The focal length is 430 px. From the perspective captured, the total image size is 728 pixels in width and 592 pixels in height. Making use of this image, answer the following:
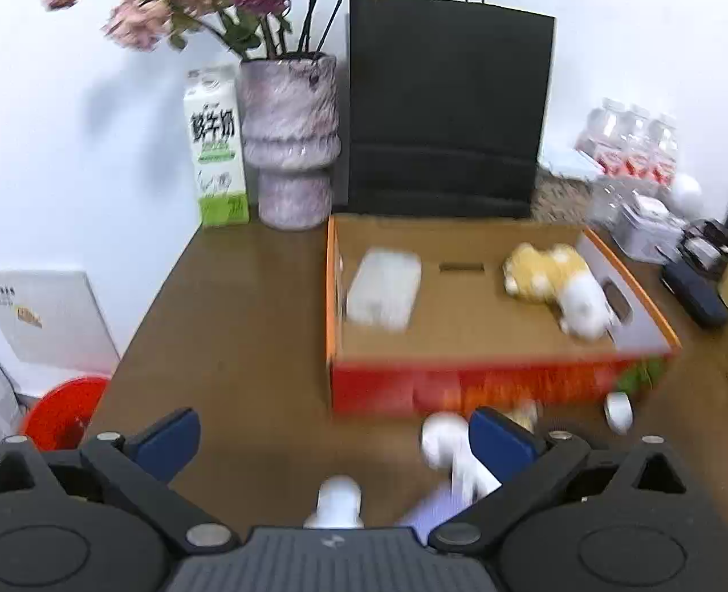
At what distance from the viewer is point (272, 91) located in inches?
18.36

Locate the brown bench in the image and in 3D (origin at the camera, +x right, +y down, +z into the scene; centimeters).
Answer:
(236, 324), at (-13.4, 2.9, 43.4)

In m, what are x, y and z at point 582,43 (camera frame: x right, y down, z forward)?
(0.341, -0.387, 0.506)

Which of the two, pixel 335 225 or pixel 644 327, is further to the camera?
pixel 335 225

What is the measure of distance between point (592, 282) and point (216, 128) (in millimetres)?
508

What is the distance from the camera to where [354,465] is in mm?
308

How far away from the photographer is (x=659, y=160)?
1.871 feet

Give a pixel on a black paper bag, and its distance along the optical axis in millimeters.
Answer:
(447, 113), 495 millimeters

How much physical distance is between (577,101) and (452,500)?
60.6 centimetres

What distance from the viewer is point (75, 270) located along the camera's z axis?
0.78 m

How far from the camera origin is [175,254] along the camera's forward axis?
0.75 m

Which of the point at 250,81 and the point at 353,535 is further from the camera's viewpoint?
the point at 250,81

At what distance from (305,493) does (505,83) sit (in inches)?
19.57

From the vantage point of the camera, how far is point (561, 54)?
20.56 inches

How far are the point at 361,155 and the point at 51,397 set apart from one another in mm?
947

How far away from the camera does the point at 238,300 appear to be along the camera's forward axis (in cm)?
46.5

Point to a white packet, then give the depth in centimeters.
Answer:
(385, 290), 43.5 centimeters

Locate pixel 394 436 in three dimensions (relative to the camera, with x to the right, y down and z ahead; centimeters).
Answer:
(2.5, 11.3, 33.1)

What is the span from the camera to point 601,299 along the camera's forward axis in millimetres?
418

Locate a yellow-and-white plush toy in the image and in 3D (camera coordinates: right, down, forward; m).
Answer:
(561,284), at (0.222, -0.014, 0.441)

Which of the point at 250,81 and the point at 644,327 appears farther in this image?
the point at 250,81
